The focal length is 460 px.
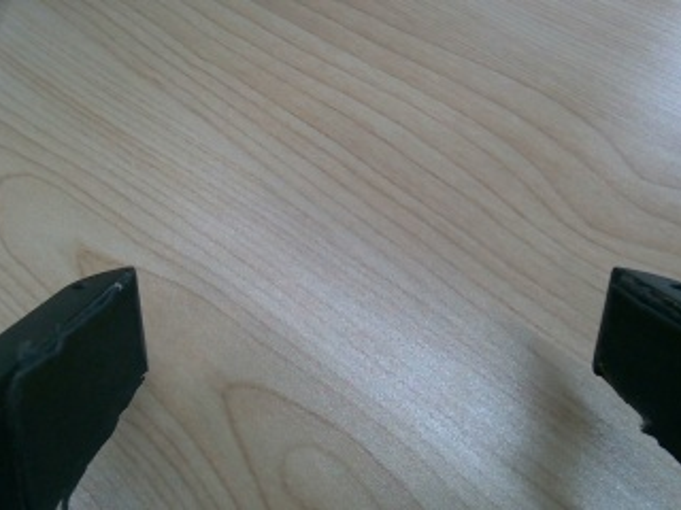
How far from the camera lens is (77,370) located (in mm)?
68

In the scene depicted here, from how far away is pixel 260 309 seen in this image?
11.7cm

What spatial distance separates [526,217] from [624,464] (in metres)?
0.063

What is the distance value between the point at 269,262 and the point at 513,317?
0.209 ft

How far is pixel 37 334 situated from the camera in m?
0.064

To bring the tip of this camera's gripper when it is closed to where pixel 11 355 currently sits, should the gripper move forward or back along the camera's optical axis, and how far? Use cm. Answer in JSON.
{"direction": "back", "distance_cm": 5.3}

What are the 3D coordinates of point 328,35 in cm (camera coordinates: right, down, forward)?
(-0.4, -8.1, 16.9)

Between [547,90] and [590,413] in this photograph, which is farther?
[547,90]

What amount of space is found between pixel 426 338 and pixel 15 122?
149mm

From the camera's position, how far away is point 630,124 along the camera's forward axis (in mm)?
146

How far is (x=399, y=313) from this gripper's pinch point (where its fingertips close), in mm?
13

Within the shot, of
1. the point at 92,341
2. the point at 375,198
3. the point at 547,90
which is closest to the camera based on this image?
the point at 92,341

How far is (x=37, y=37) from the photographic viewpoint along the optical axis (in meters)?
0.172

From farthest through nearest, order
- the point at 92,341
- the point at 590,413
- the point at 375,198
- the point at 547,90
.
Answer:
1. the point at 547,90
2. the point at 375,198
3. the point at 590,413
4. the point at 92,341

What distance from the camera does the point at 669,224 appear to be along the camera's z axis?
12.8cm

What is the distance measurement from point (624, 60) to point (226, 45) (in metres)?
0.139

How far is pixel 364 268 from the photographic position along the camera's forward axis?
12.2cm

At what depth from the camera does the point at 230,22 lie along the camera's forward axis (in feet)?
0.570

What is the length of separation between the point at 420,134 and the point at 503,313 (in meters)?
0.061

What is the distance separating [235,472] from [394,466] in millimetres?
34

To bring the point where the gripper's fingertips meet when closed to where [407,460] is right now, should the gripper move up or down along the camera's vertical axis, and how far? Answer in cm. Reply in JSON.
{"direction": "down", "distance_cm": 3.8}

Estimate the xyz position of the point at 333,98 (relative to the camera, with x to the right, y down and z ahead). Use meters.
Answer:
(-0.003, -0.052, 0.153)

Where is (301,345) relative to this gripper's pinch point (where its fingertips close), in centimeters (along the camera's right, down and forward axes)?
(-1.5, 1.6, 0.0)

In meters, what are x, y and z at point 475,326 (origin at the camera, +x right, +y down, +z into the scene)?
(0.033, 0.017, 0.114)

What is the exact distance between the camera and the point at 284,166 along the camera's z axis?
0.457 ft

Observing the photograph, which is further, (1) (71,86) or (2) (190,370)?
(1) (71,86)

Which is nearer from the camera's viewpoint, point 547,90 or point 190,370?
point 190,370
